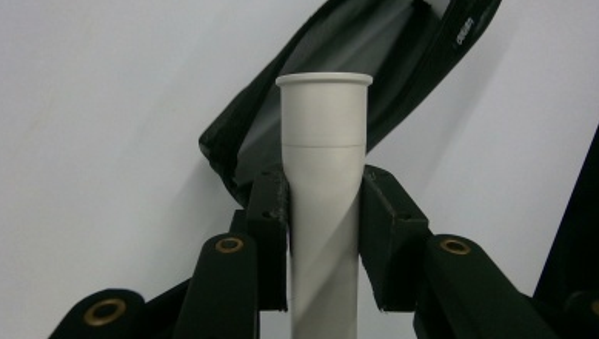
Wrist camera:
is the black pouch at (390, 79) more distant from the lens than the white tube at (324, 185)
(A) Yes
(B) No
(A) Yes
